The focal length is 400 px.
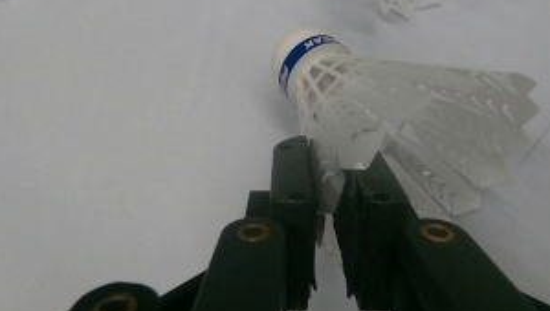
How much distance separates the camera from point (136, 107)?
0.167 m

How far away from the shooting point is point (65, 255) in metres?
0.148

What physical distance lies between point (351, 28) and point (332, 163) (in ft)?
0.277

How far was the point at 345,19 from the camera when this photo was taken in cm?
15.9

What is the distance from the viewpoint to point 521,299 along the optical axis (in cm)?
5.3

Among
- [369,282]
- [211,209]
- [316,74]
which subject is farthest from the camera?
[211,209]

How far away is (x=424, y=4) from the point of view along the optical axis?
153 mm

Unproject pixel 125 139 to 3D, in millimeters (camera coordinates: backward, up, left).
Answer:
(-162, 6, 60)

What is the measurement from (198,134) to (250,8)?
0.062 meters

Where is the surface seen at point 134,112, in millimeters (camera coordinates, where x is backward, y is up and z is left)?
(-166, 18, 57)

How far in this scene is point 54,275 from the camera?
5.74 inches

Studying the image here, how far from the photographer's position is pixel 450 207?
10.5cm

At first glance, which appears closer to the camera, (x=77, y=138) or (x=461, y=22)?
(x=461, y=22)

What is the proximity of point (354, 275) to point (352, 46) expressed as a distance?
101 millimetres

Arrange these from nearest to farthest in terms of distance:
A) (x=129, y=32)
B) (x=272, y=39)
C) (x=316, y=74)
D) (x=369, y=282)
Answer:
(x=369, y=282), (x=316, y=74), (x=272, y=39), (x=129, y=32)

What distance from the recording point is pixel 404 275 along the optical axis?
7.0 cm

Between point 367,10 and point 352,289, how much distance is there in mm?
118

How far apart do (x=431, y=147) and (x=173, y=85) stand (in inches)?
4.24

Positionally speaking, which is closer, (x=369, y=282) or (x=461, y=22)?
(x=369, y=282)

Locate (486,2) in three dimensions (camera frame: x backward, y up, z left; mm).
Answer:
(-148, 58, -80)

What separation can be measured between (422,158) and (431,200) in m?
0.012

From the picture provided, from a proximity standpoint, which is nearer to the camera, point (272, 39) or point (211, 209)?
point (211, 209)

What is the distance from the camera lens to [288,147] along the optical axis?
0.102 meters
